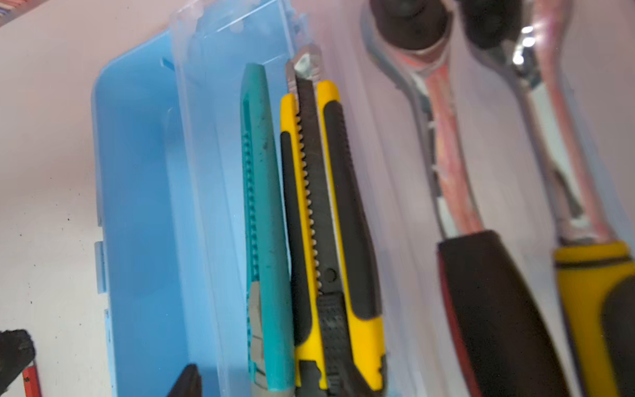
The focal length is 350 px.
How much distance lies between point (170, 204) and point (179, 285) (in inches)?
2.49

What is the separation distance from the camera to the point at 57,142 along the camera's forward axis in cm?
33.6

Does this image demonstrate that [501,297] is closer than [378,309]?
Yes

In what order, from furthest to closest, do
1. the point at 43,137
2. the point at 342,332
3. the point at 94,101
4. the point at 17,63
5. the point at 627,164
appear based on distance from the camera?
the point at 17,63 > the point at 43,137 > the point at 94,101 > the point at 627,164 > the point at 342,332

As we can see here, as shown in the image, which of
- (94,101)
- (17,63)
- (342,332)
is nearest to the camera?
(342,332)

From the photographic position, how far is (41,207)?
334 millimetres

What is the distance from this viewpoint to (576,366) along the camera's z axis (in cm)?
10.2

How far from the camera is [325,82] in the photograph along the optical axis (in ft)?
0.524

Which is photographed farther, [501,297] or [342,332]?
[342,332]

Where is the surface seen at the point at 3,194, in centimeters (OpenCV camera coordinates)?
(-36.8, -0.4, 35.6)

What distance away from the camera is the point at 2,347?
0.153 meters

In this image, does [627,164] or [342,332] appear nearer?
[342,332]

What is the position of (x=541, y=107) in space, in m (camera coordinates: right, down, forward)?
(0.059, -0.024, 0.105)

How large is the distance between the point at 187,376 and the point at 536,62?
12.1cm

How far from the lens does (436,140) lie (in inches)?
4.58

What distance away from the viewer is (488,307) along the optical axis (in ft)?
0.341

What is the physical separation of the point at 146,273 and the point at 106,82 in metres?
0.134

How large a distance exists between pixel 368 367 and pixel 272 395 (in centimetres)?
3.9

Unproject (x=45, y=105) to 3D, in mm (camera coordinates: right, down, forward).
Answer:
(-310, -100, 349)

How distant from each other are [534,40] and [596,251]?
0.174ft

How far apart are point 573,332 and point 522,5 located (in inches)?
3.18

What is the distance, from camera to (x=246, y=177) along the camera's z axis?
0.161 metres

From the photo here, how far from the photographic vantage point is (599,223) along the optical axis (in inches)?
3.91
